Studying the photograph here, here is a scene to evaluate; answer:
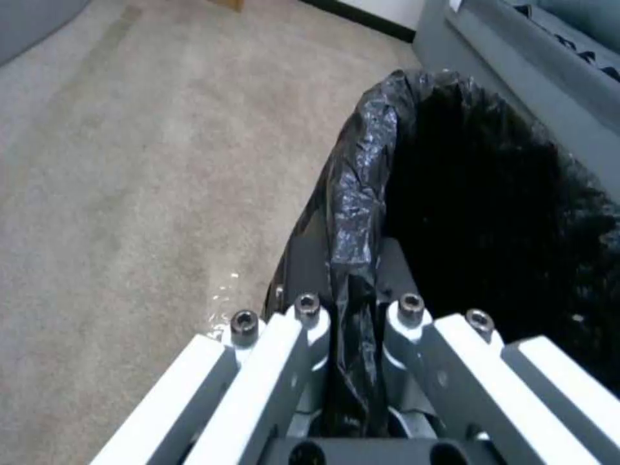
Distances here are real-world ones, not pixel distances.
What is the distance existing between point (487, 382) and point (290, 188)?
60.9cm

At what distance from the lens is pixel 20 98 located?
0.580 m

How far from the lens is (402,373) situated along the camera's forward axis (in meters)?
0.088

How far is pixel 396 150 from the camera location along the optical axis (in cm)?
15.4

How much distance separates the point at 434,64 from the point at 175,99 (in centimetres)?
106.0

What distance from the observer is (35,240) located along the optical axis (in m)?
0.434

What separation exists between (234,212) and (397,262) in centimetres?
49.7

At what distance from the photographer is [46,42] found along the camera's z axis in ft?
2.293

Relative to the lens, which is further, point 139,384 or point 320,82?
point 320,82

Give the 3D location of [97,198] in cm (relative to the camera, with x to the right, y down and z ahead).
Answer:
(-34.3, -3.9, 50.4)

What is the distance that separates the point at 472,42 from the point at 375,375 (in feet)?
4.026

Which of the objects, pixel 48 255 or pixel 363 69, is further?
pixel 363 69

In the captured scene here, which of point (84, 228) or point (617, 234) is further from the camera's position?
point (84, 228)

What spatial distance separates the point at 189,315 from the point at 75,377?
0.444ft

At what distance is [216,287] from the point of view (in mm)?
476

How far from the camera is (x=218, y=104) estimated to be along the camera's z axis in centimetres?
76.4

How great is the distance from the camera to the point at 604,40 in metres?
1.052

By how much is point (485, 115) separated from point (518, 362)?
13.2 centimetres

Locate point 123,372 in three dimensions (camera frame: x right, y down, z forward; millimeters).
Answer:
(-223, 127, 374)

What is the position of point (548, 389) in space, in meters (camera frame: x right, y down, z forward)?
(0.051, 0.025, 0.066)

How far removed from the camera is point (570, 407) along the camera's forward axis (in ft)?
0.204

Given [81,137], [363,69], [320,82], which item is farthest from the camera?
[363,69]

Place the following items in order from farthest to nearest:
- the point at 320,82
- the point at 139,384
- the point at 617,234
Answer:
the point at 320,82 > the point at 139,384 > the point at 617,234
